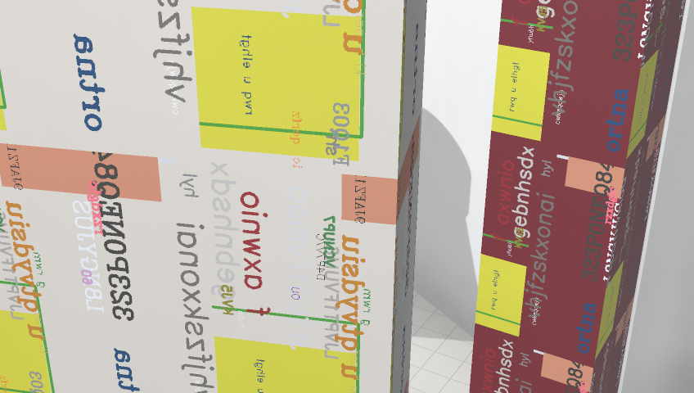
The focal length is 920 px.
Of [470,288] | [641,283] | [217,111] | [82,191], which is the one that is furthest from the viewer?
[470,288]

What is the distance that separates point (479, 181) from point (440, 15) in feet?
0.23

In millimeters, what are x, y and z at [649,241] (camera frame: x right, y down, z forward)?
(105, 15, 320)

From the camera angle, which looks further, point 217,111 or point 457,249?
point 457,249

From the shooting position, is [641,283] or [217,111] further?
[641,283]

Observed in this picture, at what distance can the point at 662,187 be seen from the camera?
0.31 metres

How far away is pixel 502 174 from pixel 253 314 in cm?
9.2

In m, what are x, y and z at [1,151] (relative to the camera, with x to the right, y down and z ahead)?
(-0.106, -0.014, 0.284)

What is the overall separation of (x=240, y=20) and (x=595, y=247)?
11.4cm

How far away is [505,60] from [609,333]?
9.1 centimetres

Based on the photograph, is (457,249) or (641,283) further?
(457,249)

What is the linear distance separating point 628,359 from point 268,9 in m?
0.19

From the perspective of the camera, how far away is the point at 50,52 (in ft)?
0.87

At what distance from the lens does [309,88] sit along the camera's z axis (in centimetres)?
25.5

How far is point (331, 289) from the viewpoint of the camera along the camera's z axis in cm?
28.3

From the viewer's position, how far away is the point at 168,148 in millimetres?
272

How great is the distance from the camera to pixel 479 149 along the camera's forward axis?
15.08 inches

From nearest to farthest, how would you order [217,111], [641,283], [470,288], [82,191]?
[217,111]
[82,191]
[641,283]
[470,288]

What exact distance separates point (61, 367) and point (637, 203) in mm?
198

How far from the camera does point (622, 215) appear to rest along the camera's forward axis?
0.818 feet

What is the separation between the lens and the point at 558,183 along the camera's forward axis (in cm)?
24.8

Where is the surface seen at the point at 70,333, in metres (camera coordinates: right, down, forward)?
(-0.093, 0.046, 0.311)

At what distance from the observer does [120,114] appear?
0.27 m
